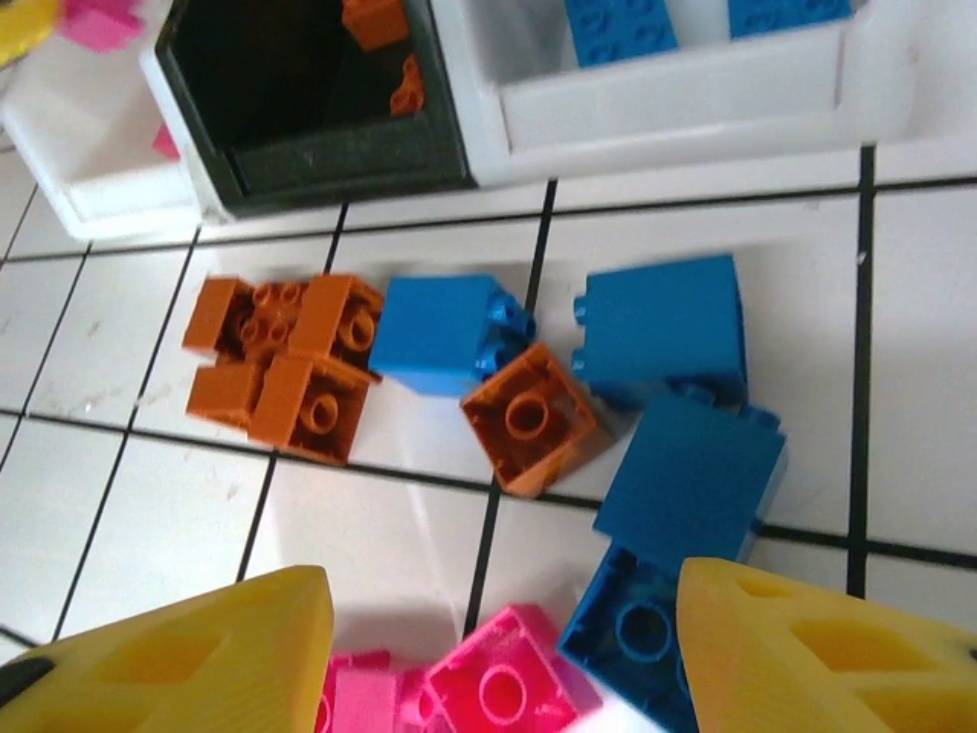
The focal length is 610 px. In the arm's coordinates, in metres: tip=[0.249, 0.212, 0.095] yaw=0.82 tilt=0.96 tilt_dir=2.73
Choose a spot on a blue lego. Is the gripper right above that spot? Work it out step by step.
Blue lego: at (449, 332)
Going straight down, the gripper lands at: (620, 609)
Gap right in the image ≈ -0.040 m
Gap up in the image ≈ 0.079 m
Image right, in the arm's axes = (cos(yaw), sin(yaw)) = (cos(0.82), sin(0.82)) = (0.682, 0.731)
Image up, in the arm's axes = (-sin(yaw), cos(yaw)) = (-0.731, 0.682)
Move = gap right × image right + gap up × image up = -0.040 × (0.682, 0.731) + 0.079 × (-0.731, 0.682) = (-0.085, 0.025) m
Target = tip + move = (0.249, 0.212) + (-0.085, 0.025) = (0.164, 0.237) m
Length of the move = √((-0.085)² + 0.025²) = 0.089 m
Lined up (within 0.02 m)? 0.089 ≥ 0.02, so no
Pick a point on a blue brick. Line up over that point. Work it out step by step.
Blue brick: at (612, 29)
Going straight down, the gripper lands at: (620, 609)
Gap right in the image ≈ 0.020 m
Gap up in the image ≈ 0.182 m
Image right, in the arm's axes = (cos(yaw), sin(yaw)) = (cos(0.82), sin(0.82)) = (0.682, 0.731)
Image up, in the arm's axes = (-sin(yaw), cos(yaw)) = (-0.731, 0.682)
Move = gap right × image right + gap up × image up = 0.020 × (0.682, 0.731) + 0.182 × (-0.731, 0.682) = (-0.119, 0.139) m
Target = tip + move = (0.249, 0.212) + (-0.119, 0.139) = (0.130, 0.351) m
Length of the move = √((-0.119)² + 0.139²) = 0.183 m
Lined up before the move (within 0.02 m)? 0.183 ≥ 0.02, so no
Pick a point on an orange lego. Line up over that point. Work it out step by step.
Orange lego: at (538, 428)
Going straight down, the gripper lands at: (620, 609)
Gap right in the image ≈ -0.017 m
Gap up in the image ≈ 0.049 m
Image right, in the arm's axes = (cos(yaw), sin(yaw)) = (cos(0.82), sin(0.82)) = (0.682, 0.731)
Image up, in the arm's axes = (-sin(yaw), cos(yaw)) = (-0.731, 0.682)
Move = gap right × image right + gap up × image up = -0.017 × (0.682, 0.731) + 0.049 × (-0.731, 0.682) = (-0.047, 0.021) m
Target = tip + move = (0.249, 0.212) + (-0.047, 0.021) = (0.202, 0.233) m
Length of the move = √((-0.047)² + 0.021²) = 0.051 m
Lined up before the move (within 0.02 m)? 0.051 ≥ 0.02, so no
